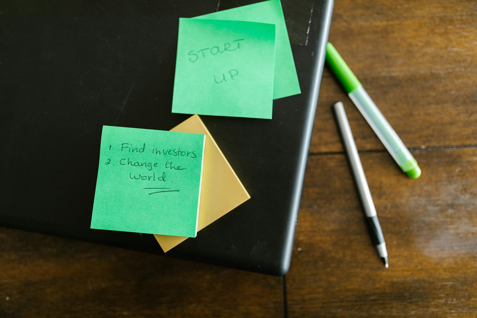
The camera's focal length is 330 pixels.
(1) How much jaw opening does the black pen grip near x=375, y=230 require?
Solution: roughly 1.1 cm
(2) To pick up the silver ballpoint pen near x=361, y=181, how wide is it across?
Solution: roughly 1.0 cm
(3) How far does the yellow sticky note near x=212, y=183 extend at its longest?
Solution: roughly 7.8 cm
